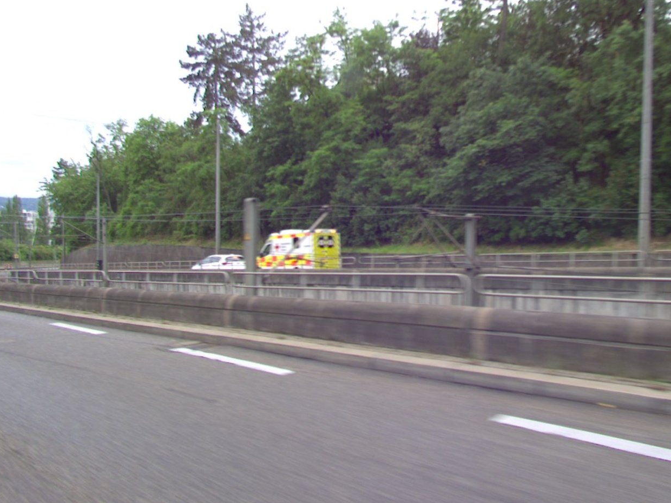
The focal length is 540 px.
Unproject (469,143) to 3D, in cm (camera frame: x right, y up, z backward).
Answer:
(628, 490, -2477)

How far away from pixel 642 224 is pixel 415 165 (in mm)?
13717

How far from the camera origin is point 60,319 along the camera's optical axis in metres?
14.0

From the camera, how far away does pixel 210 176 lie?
4920 cm

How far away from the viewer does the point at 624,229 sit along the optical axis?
22821 millimetres

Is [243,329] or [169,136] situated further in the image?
[169,136]

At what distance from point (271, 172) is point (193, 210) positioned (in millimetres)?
16326

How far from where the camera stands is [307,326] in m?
8.57

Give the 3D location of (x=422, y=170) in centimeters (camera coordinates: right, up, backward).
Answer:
(571, 509, -3459)

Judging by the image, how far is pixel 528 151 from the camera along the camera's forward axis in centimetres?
3065

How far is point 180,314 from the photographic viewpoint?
37.0 feet

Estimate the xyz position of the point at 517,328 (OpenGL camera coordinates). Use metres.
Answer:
(2.10, -0.86, -6.05)

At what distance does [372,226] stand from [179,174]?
27321mm

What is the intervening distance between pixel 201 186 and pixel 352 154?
22.5 meters

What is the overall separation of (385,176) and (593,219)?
16.6m

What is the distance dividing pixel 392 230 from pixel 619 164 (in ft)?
44.8

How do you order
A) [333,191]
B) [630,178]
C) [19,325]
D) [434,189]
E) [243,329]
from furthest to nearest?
[333,191], [434,189], [630,178], [19,325], [243,329]

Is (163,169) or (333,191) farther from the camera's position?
(163,169)

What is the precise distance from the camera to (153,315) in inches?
473

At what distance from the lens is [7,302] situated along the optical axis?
18503 mm

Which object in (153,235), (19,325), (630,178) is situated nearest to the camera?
(19,325)

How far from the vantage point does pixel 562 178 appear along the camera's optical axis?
2810cm
